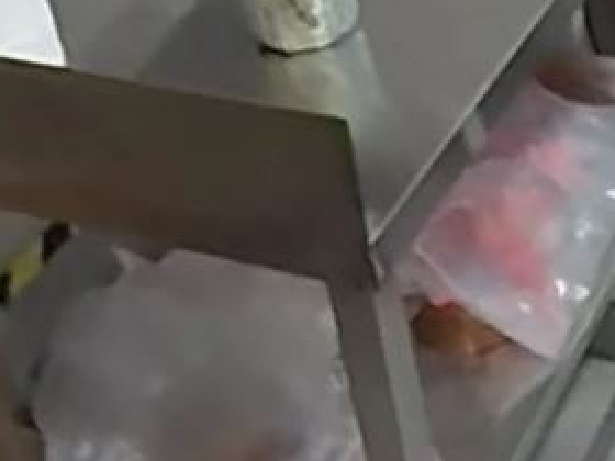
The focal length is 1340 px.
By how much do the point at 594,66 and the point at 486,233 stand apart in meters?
0.44

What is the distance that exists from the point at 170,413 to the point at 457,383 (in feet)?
0.99

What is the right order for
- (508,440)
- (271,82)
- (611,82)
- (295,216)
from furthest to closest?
(611,82) > (508,440) > (271,82) > (295,216)

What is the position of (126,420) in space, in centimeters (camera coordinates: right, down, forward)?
(-17.3, 18.6, 134.6)

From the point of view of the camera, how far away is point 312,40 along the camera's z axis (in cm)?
108.5

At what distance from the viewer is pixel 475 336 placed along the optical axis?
1415mm

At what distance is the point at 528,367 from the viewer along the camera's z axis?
55.31 inches

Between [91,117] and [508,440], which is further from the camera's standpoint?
[508,440]

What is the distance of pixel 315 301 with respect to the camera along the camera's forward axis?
1.41 meters

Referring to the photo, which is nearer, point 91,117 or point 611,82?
point 91,117

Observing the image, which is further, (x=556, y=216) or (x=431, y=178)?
(x=556, y=216)

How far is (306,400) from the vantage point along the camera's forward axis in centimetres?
133.5

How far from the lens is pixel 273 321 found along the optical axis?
142.4 cm

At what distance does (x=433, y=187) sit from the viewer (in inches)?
37.02

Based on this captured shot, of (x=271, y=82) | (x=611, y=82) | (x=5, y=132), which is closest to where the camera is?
(x=5, y=132)

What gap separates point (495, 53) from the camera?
3.448 feet

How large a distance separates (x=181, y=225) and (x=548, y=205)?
2.237ft

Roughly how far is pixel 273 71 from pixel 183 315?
1.372 feet

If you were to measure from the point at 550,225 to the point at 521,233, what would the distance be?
0.06m

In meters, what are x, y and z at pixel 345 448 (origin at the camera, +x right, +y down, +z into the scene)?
(0.037, 0.210, 1.289)

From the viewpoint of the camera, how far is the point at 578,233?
1461mm

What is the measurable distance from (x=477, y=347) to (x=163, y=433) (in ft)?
1.10

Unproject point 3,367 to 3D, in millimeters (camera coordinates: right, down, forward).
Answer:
(-293, 136, 1374)
